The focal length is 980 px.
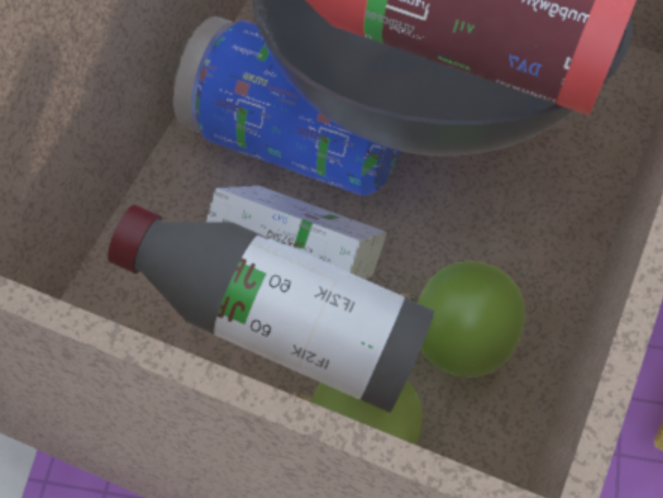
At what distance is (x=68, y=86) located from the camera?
49.5 centimetres

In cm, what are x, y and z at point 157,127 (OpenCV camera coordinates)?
(-10.7, -7.5, 60.8)

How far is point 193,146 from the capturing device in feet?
2.020

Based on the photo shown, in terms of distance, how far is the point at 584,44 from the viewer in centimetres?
39.9

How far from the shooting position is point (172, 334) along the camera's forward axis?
21.74 inches

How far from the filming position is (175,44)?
593mm

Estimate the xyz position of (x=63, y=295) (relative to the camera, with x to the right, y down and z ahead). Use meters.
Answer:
(-0.154, 0.027, 0.566)

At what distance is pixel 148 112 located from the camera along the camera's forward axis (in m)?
0.589

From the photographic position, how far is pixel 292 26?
52.5cm

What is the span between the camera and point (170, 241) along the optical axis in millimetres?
445

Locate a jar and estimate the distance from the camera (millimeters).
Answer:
(268,112), 550 millimeters
